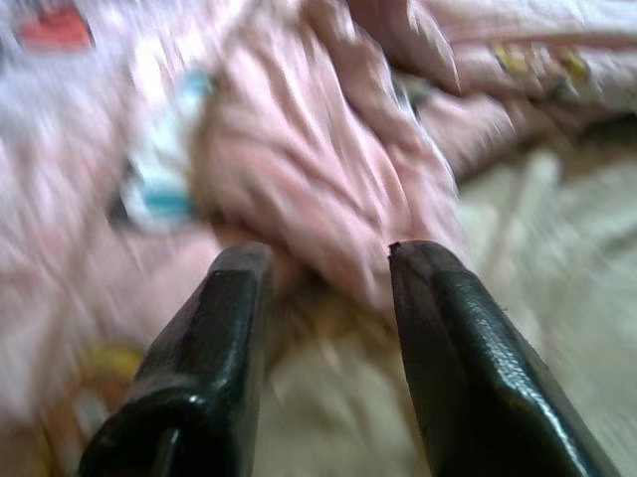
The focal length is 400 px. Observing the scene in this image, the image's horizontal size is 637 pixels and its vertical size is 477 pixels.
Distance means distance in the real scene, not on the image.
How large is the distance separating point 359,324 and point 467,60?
0.227 metres

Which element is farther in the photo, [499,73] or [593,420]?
[499,73]

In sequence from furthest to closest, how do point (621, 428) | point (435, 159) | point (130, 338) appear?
1. point (435, 159)
2. point (621, 428)
3. point (130, 338)

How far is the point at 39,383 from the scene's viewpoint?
0.534ft

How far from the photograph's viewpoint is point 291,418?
0.201 metres

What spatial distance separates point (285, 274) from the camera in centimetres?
20.8

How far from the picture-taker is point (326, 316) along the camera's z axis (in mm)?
219

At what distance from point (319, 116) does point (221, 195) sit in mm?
85

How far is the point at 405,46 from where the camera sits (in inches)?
12.11

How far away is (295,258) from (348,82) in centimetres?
13.1

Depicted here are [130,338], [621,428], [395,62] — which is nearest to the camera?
[130,338]

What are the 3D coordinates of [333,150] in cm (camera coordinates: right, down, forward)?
(1.2, -5.0, 23.5)

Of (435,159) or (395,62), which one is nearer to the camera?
(435,159)

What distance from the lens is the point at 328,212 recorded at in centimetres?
21.2

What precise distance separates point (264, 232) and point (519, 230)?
18.2 cm

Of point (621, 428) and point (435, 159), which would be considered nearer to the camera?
point (621, 428)

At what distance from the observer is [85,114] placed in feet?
1.007

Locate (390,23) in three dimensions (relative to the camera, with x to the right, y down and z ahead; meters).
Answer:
(0.059, -0.163, 0.301)

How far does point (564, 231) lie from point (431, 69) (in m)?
0.157

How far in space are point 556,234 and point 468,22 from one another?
18.9 cm

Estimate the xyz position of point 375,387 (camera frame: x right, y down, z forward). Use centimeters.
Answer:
(3.2, 7.8, 20.3)

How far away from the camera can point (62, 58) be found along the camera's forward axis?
35.1cm

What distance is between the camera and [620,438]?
0.667 feet
